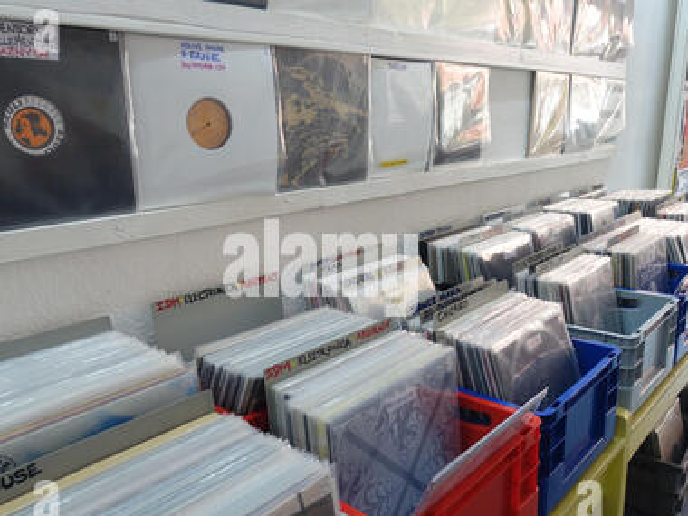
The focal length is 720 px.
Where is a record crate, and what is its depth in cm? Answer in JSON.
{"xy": [478, 493], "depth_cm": 110.0}
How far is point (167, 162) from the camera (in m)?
1.367
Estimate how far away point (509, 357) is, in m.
1.364
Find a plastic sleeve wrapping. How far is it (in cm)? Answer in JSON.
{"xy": [321, 118], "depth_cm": 161.6}
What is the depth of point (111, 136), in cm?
128.9
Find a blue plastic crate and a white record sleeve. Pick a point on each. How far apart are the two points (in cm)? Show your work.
Blue plastic crate: pixel (578, 424), depth ≈ 138.3 cm
White record sleeve: pixel (201, 120), depth ≈ 139.7 cm
Gap in the image plane ≈ 92.9 cm
Depth gap = 139.7 − 138.3 = 1.4 cm
Total distance = √(gap in the image plane² + depth gap²) = √(92.9² + 1.4²) = 92.9 cm
